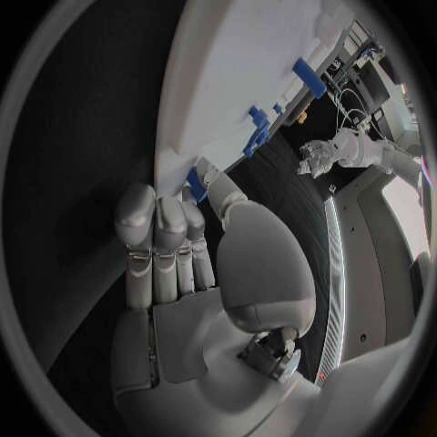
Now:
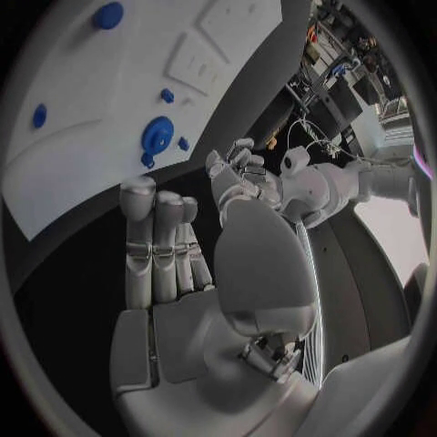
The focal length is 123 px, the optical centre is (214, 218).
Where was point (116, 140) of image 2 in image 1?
[244, 137]
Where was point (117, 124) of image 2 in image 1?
[251, 126]
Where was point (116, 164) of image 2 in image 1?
[234, 153]
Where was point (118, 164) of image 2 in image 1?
[234, 153]
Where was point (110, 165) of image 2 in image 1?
[232, 154]
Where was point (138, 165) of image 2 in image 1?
[240, 153]
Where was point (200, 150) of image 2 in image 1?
hidden
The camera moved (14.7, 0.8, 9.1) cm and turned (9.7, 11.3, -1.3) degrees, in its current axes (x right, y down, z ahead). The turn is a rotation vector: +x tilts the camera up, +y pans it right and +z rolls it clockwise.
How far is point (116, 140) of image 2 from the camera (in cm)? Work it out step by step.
Match in image 1: (244, 137)
Lens distortion: too large to triangulate
Depth ≈ 12.1 cm
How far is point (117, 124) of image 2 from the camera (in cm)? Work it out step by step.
Match in image 1: (251, 126)
Lens distortion: too large to triangulate
Depth ≈ 10.7 cm
